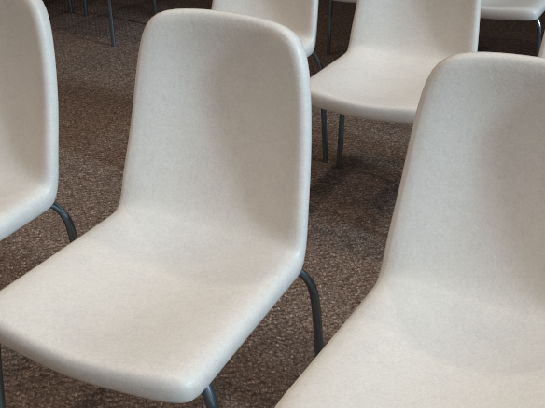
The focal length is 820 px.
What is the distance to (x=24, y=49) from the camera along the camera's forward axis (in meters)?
1.81

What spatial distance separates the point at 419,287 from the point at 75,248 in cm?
66

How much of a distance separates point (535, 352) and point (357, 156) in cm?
178

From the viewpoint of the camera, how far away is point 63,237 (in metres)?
2.58

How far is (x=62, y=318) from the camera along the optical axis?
56.6 inches

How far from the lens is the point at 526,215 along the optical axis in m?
1.41

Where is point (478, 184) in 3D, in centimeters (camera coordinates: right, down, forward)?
(36, -3, 143)

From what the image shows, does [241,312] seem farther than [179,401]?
Yes

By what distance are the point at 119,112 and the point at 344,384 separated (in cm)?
243

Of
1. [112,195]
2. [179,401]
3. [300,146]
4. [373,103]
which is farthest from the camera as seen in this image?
[112,195]

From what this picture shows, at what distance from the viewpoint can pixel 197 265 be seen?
62.7 inches

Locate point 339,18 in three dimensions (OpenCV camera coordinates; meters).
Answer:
(0.40, -1.11, 4.78)

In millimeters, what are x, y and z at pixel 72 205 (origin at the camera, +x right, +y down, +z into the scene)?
(-666, 2, 2759)

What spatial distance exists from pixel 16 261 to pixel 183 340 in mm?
1254

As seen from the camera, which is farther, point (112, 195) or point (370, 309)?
point (112, 195)

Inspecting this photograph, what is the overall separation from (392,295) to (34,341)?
0.61 meters

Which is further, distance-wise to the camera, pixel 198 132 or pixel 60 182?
pixel 60 182

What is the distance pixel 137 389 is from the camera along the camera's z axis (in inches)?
51.4

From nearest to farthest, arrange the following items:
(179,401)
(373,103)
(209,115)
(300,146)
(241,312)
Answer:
(179,401) → (241,312) → (300,146) → (209,115) → (373,103)

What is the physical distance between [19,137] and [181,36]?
0.52 metres

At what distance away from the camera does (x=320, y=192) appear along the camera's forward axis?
283 cm

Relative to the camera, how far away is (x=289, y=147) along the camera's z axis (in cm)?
155

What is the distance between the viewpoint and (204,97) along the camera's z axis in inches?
65.0
